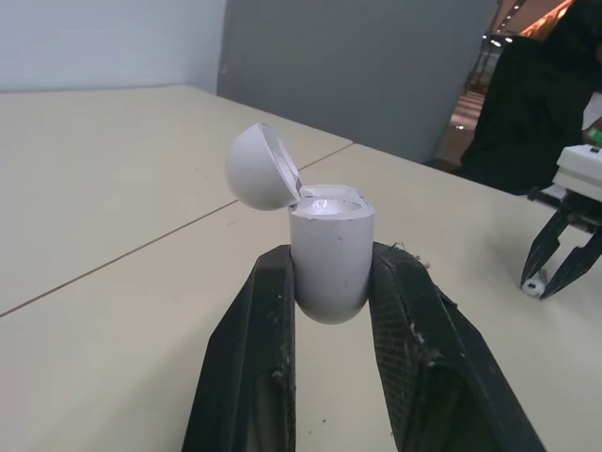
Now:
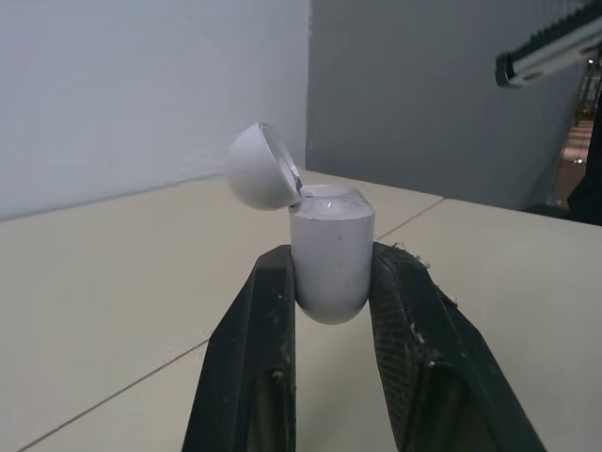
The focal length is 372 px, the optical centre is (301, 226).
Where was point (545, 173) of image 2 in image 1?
[443, 131]
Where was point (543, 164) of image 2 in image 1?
[443, 122]
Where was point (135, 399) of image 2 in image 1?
out of view
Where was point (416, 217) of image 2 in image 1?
[323, 158]
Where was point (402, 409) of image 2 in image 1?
on the gripper
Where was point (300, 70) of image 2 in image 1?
out of view
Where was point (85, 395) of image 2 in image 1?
out of view
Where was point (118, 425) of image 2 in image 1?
out of view
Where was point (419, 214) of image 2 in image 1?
[326, 155]
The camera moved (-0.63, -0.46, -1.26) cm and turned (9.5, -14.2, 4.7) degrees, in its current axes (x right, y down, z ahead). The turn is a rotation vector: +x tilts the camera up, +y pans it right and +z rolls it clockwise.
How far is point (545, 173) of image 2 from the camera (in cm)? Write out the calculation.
Same point in image 1: (443, 131)
Lens distortion: small
With the camera's turn undone = (443, 131) rotated by (-9.5, 14.2, -4.7) degrees = (548, 170)
Parallax in x = 548 − 545 = 3 px, too small to triangulate
Estimated depth ≈ 79.5 cm
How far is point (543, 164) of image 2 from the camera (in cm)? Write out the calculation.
Same point in image 1: (443, 122)
Lens distortion: small
With the camera's turn undone = (443, 122) rotated by (-9.5, 14.2, -4.7) degrees = (546, 161)
Parallax in x = 546 − 543 = 3 px, too small to triangulate
Estimated depth ≈ 78.7 cm
